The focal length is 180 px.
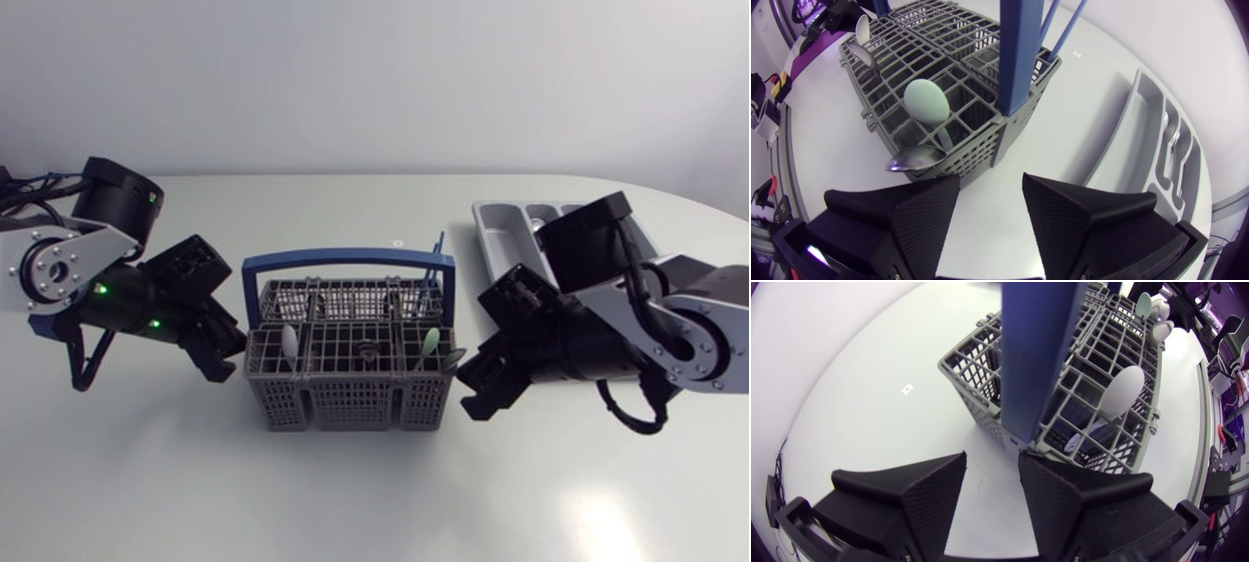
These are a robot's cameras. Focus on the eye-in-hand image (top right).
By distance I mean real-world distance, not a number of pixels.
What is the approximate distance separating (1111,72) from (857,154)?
0.522 metres

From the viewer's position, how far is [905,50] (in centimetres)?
13.7

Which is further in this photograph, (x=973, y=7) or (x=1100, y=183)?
(x=973, y=7)

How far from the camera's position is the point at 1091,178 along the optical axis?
6.87 inches

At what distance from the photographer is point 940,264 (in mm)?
152

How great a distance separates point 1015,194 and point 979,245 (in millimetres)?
74

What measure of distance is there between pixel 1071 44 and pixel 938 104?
39.2 cm

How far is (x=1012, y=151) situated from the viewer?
8.83 inches

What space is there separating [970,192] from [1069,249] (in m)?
0.157

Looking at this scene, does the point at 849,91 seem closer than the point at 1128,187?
No

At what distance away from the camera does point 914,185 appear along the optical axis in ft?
0.237

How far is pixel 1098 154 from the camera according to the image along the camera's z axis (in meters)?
0.230

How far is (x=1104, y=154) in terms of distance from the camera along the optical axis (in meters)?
0.186

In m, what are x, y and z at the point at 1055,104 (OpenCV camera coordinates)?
(0.099, -0.042, 0.266)

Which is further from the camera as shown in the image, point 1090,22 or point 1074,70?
point 1090,22

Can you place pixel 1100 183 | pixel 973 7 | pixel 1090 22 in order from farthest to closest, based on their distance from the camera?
pixel 1090 22
pixel 973 7
pixel 1100 183

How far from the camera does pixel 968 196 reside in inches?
7.65

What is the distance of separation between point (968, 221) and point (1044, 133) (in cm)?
15.2

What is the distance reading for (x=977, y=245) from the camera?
0.168 metres

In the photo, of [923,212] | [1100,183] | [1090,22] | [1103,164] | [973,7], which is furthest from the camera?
[1090,22]

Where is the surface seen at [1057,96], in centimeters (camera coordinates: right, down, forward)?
(10.6, -5.7, 27.4)

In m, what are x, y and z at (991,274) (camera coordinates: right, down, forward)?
(-0.002, 0.162, 0.152)

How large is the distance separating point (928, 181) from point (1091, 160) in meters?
0.228
